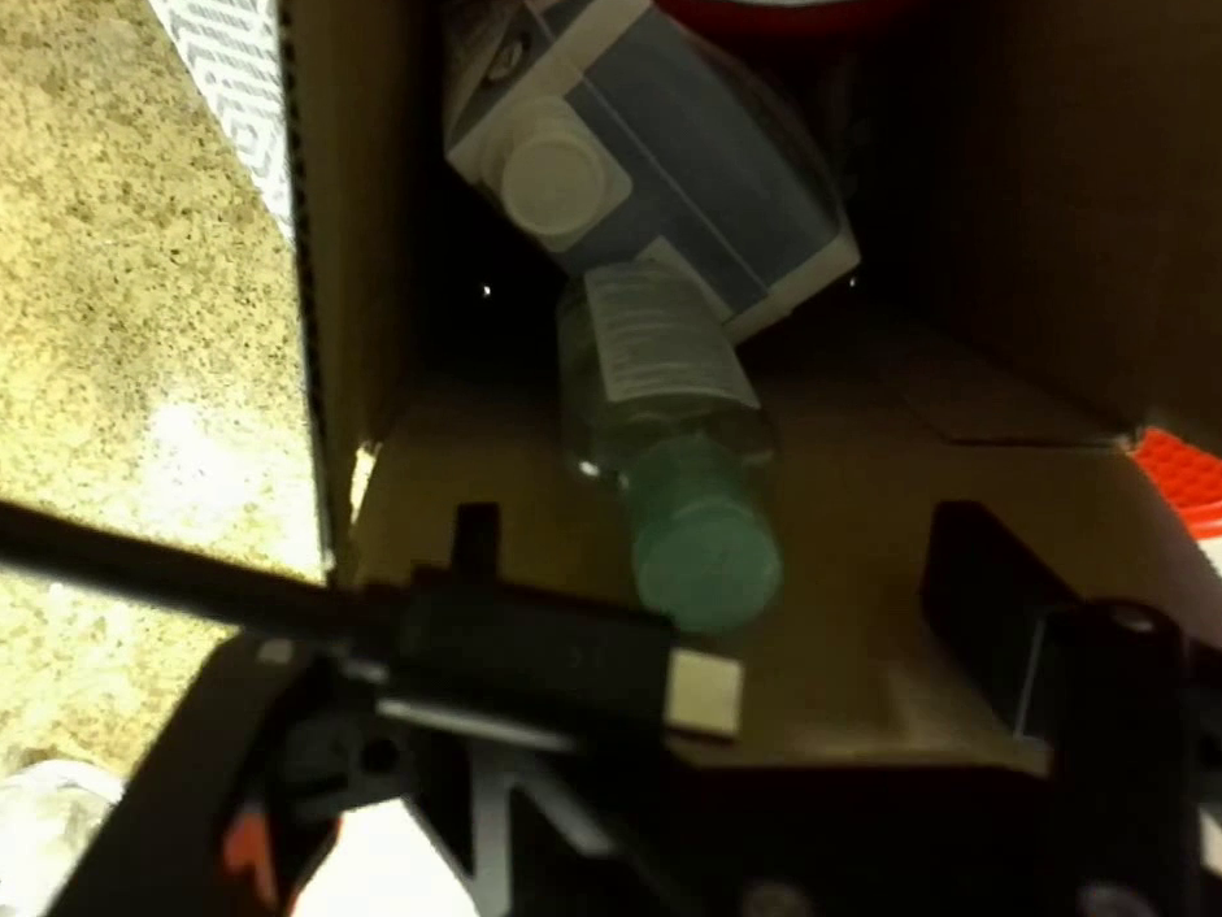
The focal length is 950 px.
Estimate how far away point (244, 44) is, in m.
0.42
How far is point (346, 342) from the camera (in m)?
0.15
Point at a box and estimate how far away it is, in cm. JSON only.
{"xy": [1121, 291], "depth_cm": 20.8}
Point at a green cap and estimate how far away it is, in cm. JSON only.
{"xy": [705, 544], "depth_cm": 14.7}
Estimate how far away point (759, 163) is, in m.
0.23
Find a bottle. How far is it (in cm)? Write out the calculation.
Location: (665, 421)
Edge pixels: (600, 480), (758, 401)
Size in the image = sqrt((758 - 600)^2 + (480 - 401)^2) = 177 px
Real size ≈ 3.2 cm
Distance from the camera = focal length * real size / size in the image = 950 * 3.2 / 177 = 17.2 cm
